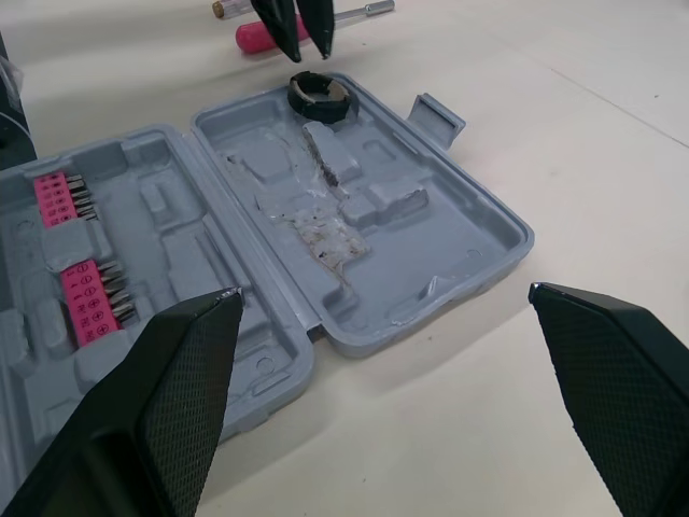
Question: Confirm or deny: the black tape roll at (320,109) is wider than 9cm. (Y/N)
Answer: N.

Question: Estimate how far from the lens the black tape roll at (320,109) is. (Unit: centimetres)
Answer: 28cm.

